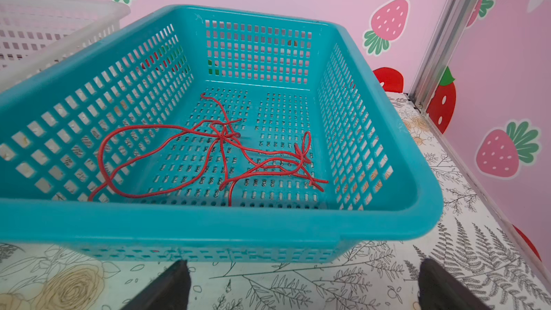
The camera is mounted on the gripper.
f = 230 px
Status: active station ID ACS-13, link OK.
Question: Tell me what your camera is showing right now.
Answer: A teal plastic basket with a tangled red cord inside sits on a patterned surface, with part of a white basket to the left and pink strawberry-decorated walls behind.

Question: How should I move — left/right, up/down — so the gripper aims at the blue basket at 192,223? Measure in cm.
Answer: 4.6 centimetres left, then 1.4 centimetres up

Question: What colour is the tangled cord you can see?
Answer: The tangled cord is red.

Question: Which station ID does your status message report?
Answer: The status message reports station ID ACS-13.

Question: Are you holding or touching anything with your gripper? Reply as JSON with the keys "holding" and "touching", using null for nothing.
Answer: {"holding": null, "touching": null}

